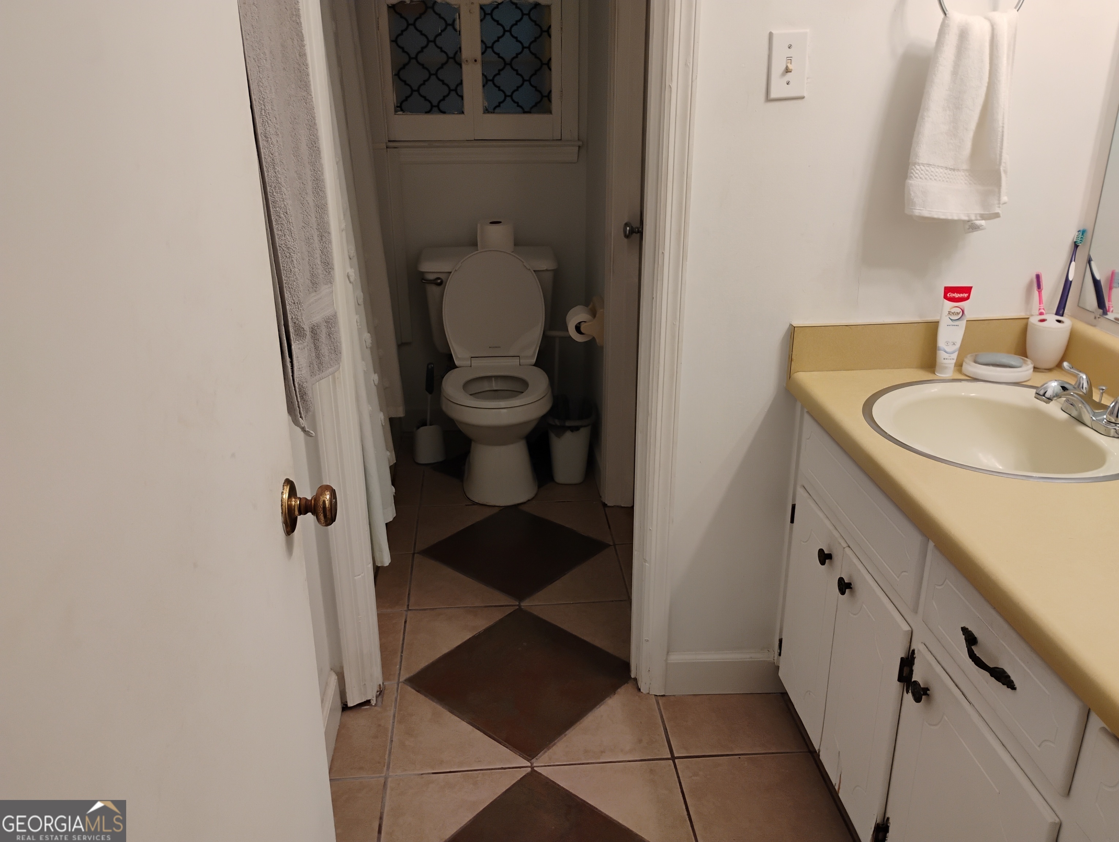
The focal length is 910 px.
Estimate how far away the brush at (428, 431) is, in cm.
330.5
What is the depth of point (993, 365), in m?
1.778
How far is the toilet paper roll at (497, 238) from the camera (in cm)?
323.9
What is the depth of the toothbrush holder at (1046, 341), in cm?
180.7
